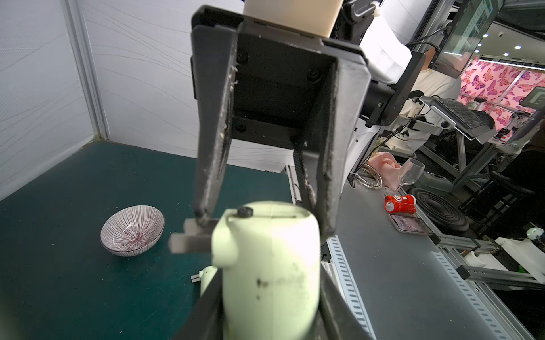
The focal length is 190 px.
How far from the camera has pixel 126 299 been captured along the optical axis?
1.143 ft

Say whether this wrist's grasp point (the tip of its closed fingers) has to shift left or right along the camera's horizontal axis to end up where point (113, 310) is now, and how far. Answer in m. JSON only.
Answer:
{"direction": "left", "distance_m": 0.271}

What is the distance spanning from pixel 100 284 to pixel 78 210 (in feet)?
0.673

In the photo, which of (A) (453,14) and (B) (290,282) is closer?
(B) (290,282)

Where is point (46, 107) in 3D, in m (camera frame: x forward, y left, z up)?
(0.522, 0.612, 0.144)

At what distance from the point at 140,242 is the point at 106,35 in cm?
58.8

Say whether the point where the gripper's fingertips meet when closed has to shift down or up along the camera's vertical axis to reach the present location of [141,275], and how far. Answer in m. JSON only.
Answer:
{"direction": "down", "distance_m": 0.160}

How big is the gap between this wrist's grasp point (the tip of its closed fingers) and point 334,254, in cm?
50.3

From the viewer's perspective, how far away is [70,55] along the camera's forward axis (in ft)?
1.857

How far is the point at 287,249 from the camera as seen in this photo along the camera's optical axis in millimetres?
64

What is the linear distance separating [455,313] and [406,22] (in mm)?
760

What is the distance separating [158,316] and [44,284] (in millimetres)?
207

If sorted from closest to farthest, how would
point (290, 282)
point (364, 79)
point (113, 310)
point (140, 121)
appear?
point (290, 282) < point (364, 79) < point (113, 310) < point (140, 121)

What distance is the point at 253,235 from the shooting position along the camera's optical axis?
6.5 centimetres

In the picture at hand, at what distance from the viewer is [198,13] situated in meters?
0.104

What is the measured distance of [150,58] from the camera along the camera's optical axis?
61.0 cm

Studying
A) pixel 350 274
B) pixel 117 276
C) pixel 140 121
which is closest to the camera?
pixel 117 276

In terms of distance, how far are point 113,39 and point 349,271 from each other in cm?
92.8

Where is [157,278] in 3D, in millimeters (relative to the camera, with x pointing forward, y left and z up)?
(385, 227, -217)

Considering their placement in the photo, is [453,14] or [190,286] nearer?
[190,286]

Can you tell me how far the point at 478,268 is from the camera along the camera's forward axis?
58.9 cm

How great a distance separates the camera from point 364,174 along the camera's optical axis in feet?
3.019

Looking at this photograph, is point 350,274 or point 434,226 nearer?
point 350,274

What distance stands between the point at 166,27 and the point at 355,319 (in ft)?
2.439

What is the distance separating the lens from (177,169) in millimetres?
660

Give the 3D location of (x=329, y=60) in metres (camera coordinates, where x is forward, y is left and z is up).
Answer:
(0.104, -0.033, 0.053)

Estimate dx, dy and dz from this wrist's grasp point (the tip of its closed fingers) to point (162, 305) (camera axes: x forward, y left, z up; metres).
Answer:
(0.258, 0.198, -0.195)
